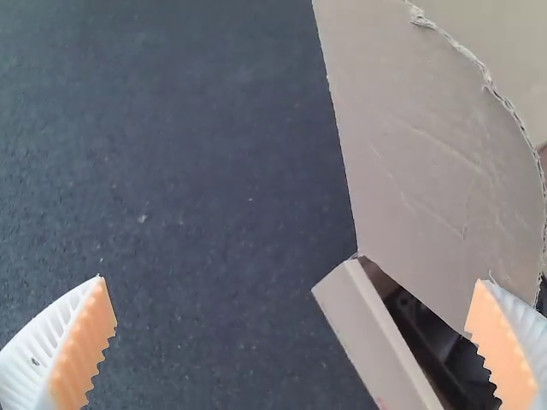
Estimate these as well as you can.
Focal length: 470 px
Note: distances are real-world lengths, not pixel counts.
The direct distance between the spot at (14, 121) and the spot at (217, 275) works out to 18.7 centimetres.
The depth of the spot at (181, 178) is 28.0 centimetres.
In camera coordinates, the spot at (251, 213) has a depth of 27.9 centimetres.
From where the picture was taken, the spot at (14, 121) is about 27.5 centimetres away.
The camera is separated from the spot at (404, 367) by 18.0 centimetres.
